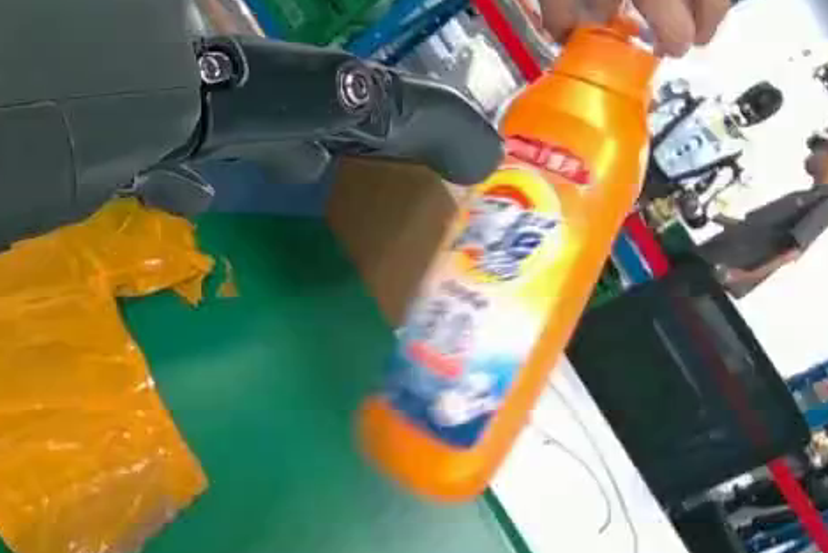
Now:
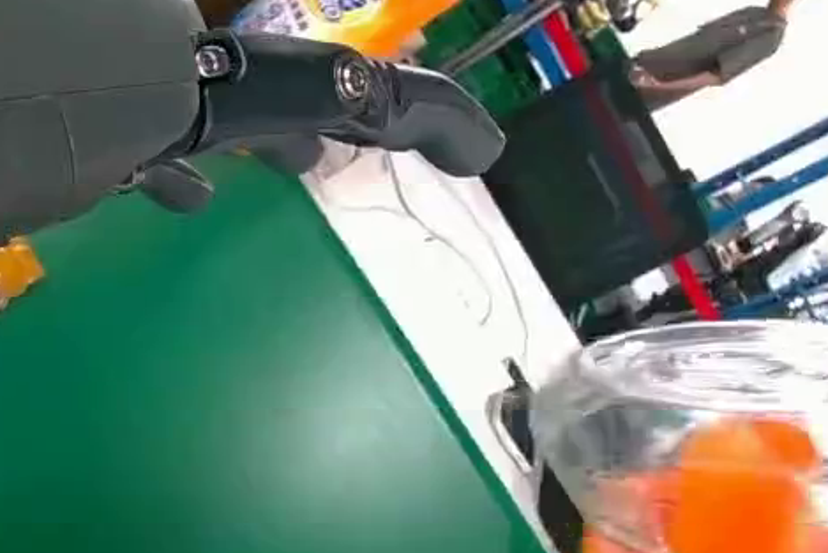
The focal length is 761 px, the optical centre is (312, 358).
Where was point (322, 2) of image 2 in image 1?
[468, 229]
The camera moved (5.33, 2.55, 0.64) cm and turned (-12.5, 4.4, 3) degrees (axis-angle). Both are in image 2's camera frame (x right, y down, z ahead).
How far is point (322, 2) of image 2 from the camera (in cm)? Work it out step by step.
In image 1: (468, 229)
Lens distortion: small
With the camera's turn undone = (468, 229) rotated by (12.5, -4.4, -3) degrees = (404, 44)
Disparity in x = 404 - 322 = 82 px
Pixels from centre = 404 - 312 = 92 px
Depth = (focal length × move right - pixels from centre × move ahead) / disparity = (761 × 5.33 - 92 × 0.64) / 82 = (4056.13 - 58.88) / 82 = 3997.25 / 82 = 48.7 cm
